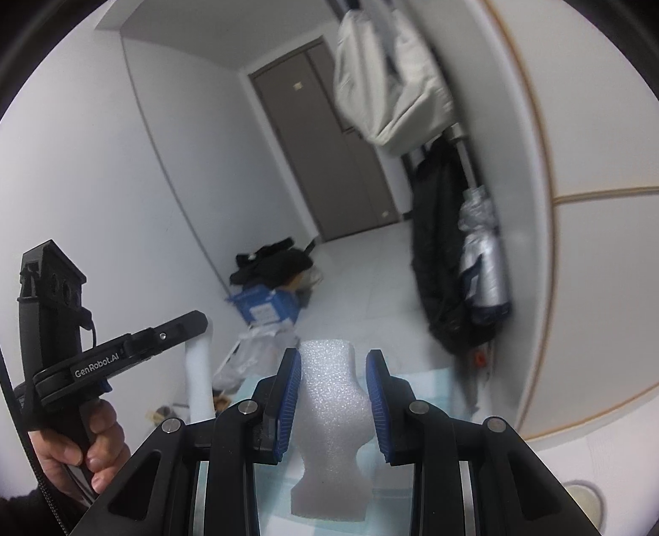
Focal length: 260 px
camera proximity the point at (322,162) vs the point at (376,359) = the point at (376,359)
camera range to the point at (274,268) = 1.33 m
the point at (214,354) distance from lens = 1.18 m
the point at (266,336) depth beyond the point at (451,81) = 0.94 m
